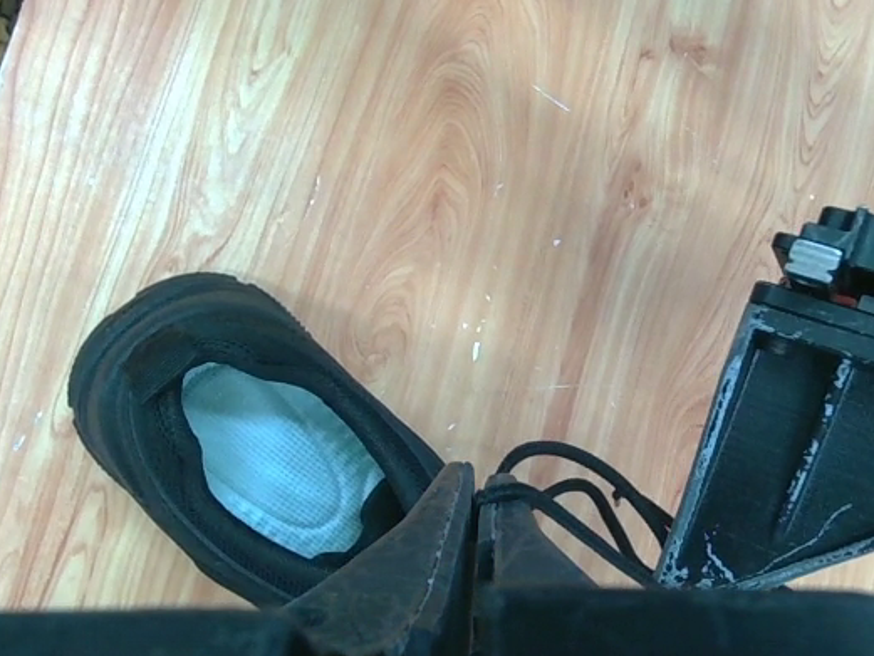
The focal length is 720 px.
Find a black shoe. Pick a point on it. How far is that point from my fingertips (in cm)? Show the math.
Where the fingertips would meet: pixel (478, 486), depth ≈ 14.9 cm
Black shoe: pixel (182, 353), depth ≈ 18.5 cm
Forward = object depth - fingertip depth = 18.5 - 14.9 = 3.6 cm
Right of the fingertips ≈ -7.8 cm
Down from the fingertips ≈ -3.0 cm
Straight-line distance = √(forward² + right² + down²) = √(3.6² + (-7.8)² + (-3.0)²) = 9.1 cm
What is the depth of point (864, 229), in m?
0.137
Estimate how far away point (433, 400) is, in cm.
34.0
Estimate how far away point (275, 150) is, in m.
0.304
